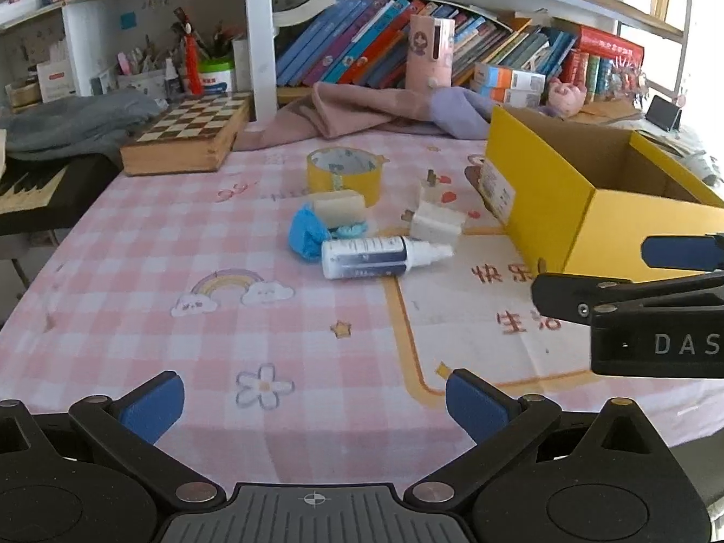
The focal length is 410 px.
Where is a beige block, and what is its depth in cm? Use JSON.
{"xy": [340, 208], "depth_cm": 40.0}
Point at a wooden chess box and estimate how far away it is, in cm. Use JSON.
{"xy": [186, 135], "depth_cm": 52.7}
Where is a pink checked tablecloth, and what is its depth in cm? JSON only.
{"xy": [218, 336], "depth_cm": 31.1}
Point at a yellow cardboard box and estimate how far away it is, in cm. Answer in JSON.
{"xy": [602, 206], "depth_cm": 26.1}
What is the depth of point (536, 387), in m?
0.264
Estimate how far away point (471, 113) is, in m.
0.642
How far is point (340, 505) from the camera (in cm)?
5.7
